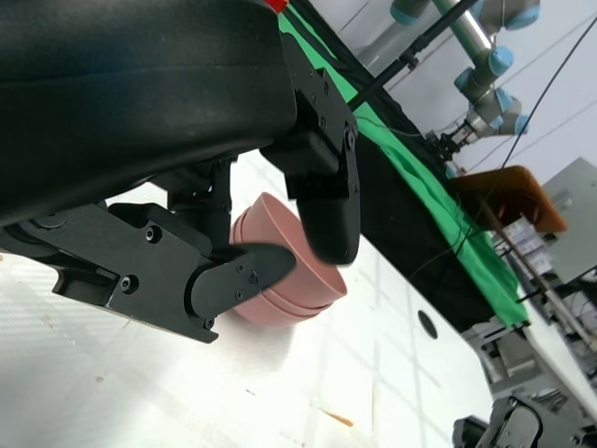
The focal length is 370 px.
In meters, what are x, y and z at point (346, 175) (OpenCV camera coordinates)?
(0.016, -0.018, 0.140)

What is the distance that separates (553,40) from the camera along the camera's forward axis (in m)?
1.702

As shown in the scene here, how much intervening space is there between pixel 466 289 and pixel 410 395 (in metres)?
0.648

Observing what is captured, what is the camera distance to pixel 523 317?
3.310 feet

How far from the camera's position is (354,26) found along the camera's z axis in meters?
2.533

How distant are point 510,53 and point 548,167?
1.088 meters

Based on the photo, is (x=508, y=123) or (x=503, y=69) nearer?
(x=503, y=69)

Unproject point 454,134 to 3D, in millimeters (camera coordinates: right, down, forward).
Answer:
(545, -322, 1328)

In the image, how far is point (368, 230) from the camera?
949mm

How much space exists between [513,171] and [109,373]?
44.17 inches

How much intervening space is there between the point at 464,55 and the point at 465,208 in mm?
916

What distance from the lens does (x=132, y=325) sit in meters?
0.259

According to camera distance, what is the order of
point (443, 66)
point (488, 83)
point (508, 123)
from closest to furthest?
1. point (488, 83)
2. point (508, 123)
3. point (443, 66)

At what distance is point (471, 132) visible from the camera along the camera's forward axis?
50.92 inches

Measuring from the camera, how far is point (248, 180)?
1.659 ft

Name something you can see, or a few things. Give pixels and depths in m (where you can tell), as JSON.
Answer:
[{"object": "green cloth", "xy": [410, 177], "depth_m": 0.920}, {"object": "pink bowls", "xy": [288, 280]}]

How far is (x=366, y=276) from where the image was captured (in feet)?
1.971

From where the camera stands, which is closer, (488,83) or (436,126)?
(488,83)
